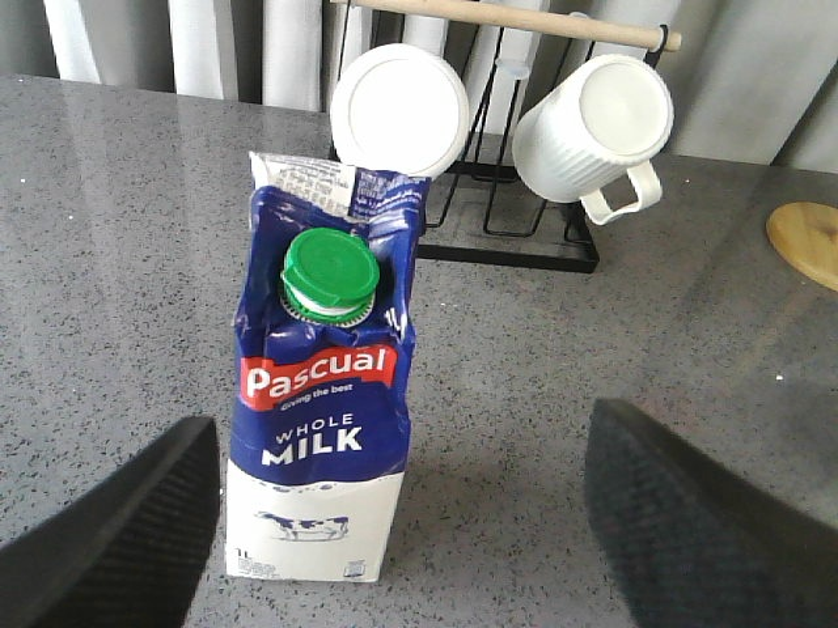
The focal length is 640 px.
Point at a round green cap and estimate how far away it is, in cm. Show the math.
Location: (330, 275)
Endpoints: (284, 262), (375, 290)
Span in the image = sqrt((375 - 284)^2 + (290 - 262)^2) = 95 px
Real span: about 2.9 cm
Depth = focal length * real span / span in the image = 640 * 2.9 / 95 = 19.5 cm
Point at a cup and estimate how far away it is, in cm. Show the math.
Location: (595, 131)
Endpoints: (545, 198), (668, 90)
Span in the image = sqrt((668 - 545)^2 + (198 - 90)^2) = 164 px
Real span: about 11.4 cm
Depth = focal length * real span / span in the image = 640 * 11.4 / 164 = 44.5 cm
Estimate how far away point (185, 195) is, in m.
0.515
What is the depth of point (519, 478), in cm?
38.0
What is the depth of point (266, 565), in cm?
29.0
